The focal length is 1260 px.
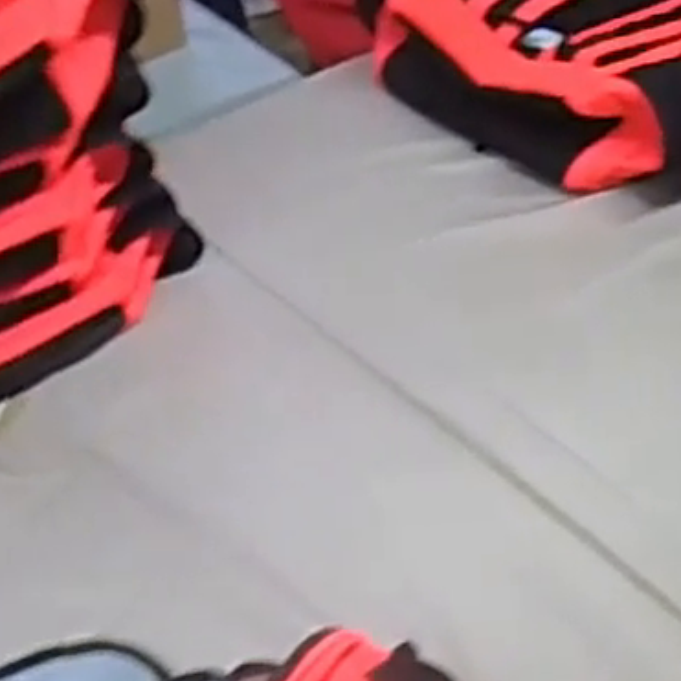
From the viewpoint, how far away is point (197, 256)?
120.9cm

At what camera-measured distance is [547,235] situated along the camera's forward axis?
49.90 inches

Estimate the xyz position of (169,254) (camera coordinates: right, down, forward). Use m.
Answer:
(-0.152, -0.077, 1.192)

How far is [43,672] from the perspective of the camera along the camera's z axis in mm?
870

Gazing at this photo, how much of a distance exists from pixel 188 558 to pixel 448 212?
0.526 meters

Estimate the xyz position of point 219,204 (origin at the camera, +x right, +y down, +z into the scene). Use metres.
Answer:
(-0.110, -0.126, 1.217)

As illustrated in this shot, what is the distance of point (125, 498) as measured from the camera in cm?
95.1

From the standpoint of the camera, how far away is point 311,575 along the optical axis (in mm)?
869

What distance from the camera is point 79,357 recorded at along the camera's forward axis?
42.88 inches

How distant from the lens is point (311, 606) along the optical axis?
85.3 centimetres

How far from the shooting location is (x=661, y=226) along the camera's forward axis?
1.260m

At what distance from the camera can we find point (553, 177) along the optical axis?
130.2 cm

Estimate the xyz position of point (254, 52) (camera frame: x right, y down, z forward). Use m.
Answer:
(-0.097, -0.338, 1.539)
